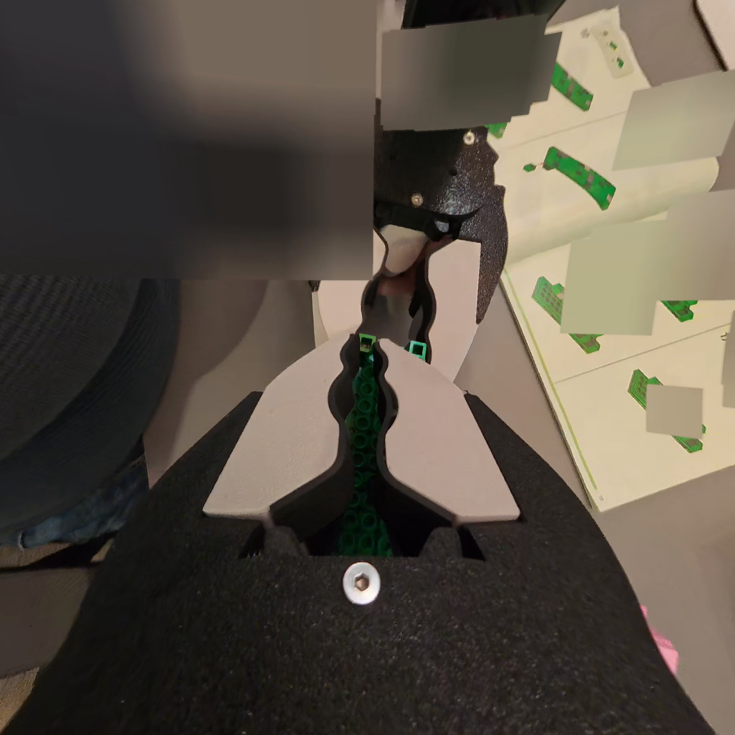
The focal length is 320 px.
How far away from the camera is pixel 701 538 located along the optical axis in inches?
9.13

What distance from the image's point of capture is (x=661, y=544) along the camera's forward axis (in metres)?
0.23

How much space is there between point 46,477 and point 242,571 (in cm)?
24.4

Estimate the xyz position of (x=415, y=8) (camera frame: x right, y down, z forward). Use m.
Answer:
(0.015, -0.113, 0.099)

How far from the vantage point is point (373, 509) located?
12.3 centimetres

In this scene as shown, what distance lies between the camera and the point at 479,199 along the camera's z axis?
0.499 feet

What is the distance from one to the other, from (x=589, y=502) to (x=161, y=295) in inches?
13.93

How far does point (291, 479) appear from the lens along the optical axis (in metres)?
0.07

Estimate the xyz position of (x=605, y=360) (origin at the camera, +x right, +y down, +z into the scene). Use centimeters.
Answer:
(18.3, -0.6, 24.5)

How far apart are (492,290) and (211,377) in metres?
0.22

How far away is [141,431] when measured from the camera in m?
0.24

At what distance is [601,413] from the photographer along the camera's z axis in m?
0.24

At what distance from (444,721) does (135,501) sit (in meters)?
0.39

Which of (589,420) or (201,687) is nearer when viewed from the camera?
(201,687)

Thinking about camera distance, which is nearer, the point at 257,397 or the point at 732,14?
the point at 257,397

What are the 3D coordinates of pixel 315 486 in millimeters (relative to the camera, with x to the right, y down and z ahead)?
(-11, 25, 68)

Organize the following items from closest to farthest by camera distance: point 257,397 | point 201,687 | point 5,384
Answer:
point 201,687
point 257,397
point 5,384

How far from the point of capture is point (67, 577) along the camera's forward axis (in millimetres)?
294

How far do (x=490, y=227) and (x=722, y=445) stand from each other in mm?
250

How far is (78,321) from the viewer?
14.2 cm

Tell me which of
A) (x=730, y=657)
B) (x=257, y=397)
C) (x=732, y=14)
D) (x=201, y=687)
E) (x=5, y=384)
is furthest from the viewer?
(x=732, y=14)

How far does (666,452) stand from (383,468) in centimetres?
27.5
